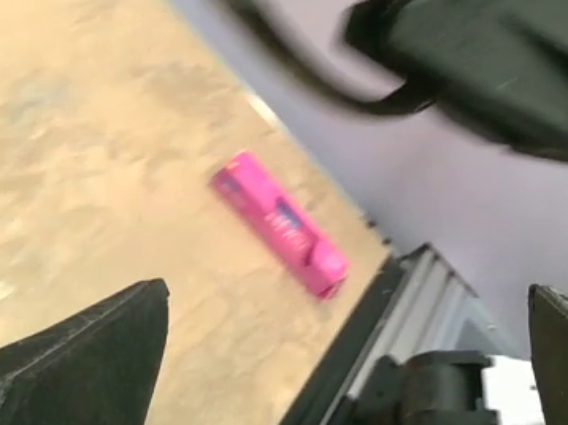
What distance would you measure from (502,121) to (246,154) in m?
0.47

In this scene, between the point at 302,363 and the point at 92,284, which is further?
the point at 302,363

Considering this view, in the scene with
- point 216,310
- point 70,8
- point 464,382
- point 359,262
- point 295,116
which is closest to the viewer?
point 464,382

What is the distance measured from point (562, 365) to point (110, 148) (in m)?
0.52

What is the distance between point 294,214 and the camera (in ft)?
2.08

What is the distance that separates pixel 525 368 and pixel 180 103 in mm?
426

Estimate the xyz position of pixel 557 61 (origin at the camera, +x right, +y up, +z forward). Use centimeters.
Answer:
(8.1, 4.5, 17.2)

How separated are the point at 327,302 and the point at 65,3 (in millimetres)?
395

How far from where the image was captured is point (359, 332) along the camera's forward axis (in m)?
0.65

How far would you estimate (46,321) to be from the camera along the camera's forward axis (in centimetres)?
47.4

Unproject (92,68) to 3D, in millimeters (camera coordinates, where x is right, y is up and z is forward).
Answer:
(-180, 137, 618)

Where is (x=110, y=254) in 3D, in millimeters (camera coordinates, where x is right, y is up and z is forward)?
(-139, -34, 530)

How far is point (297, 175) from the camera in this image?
2.351ft

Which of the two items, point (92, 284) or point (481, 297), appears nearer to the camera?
point (92, 284)

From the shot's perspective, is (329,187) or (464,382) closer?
(464,382)

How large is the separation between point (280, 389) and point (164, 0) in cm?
45.8

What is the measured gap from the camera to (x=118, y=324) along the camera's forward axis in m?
0.12

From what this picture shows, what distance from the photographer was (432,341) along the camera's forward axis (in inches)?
27.46

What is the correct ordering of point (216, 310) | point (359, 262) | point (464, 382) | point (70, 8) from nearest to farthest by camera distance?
point (464, 382), point (216, 310), point (70, 8), point (359, 262)

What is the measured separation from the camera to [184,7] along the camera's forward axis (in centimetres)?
76.0

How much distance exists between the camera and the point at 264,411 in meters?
0.54

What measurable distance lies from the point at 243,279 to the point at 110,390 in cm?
47.5

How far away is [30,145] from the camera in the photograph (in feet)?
1.77
